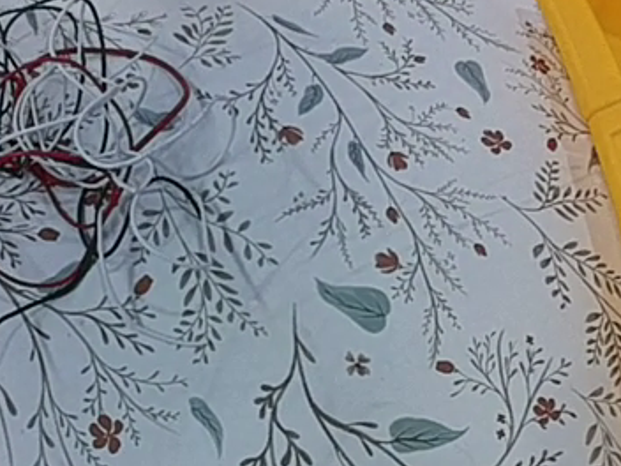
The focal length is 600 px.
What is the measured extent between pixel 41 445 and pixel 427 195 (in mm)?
202

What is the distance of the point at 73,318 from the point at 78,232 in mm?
40

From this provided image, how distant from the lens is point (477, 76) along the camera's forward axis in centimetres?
33.0

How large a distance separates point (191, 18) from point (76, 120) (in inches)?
3.65

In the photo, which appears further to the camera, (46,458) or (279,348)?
(279,348)

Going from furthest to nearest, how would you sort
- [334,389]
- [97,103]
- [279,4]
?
[279,4] → [97,103] → [334,389]

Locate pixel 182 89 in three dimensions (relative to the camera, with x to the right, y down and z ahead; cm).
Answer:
(-6.3, -7.2, 29.1)

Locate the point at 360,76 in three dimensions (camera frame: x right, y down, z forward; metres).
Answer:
(0.027, -0.083, 0.314)

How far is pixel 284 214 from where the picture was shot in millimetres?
265

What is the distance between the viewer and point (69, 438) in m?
0.20

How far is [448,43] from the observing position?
340 mm

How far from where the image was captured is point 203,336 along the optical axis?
0.23m

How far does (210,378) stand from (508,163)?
186 millimetres

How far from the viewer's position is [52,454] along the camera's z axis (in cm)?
20.0

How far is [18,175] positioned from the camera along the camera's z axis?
25.3 cm

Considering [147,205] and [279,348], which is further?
[147,205]

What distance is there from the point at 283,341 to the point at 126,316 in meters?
0.06

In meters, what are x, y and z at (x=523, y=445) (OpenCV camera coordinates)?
(0.090, 0.088, 0.231)

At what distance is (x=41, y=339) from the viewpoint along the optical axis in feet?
0.72

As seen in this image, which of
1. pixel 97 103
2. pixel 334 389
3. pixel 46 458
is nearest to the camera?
pixel 46 458

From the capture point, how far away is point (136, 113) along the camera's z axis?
0.918 ft

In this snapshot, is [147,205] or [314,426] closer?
[314,426]

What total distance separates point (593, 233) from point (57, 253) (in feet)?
0.85
